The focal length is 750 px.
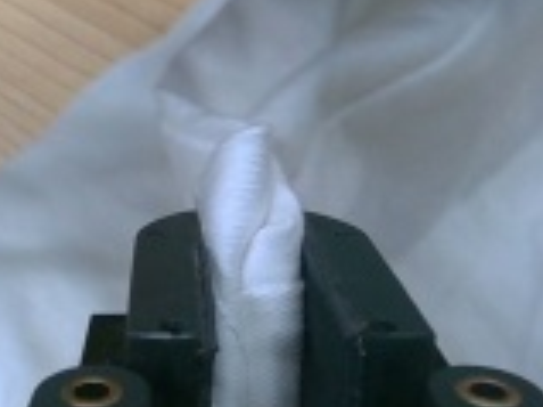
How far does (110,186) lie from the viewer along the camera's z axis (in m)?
0.199

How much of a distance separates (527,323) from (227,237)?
103mm

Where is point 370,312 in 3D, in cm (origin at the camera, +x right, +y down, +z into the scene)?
(1.0, 1.1, 7.8)

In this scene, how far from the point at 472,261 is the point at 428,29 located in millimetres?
68

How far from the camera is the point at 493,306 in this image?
0.582 feet

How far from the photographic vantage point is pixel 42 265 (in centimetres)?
18.4

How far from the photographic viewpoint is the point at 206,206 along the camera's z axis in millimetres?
102

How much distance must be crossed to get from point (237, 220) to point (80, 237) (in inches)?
4.02

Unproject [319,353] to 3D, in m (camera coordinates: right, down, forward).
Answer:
(0.005, 0.017, 0.085)

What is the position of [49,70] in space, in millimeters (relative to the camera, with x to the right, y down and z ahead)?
(-69, -42, 226)

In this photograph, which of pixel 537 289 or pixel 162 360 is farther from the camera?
pixel 537 289

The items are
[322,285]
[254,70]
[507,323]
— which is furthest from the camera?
[507,323]

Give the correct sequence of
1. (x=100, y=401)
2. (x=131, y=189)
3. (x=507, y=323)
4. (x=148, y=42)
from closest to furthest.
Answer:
(x=100, y=401)
(x=507, y=323)
(x=131, y=189)
(x=148, y=42)

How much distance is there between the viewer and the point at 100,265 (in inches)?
7.25

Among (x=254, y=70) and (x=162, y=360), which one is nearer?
(x=162, y=360)

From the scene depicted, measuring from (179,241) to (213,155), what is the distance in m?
0.017

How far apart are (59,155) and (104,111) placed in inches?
0.78

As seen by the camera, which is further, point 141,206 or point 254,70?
point 141,206

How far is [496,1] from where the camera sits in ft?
0.474

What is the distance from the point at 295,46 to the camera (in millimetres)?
128

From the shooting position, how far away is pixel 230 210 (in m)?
0.099

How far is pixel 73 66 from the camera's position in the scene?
0.227 metres

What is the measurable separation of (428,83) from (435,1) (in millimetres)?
20
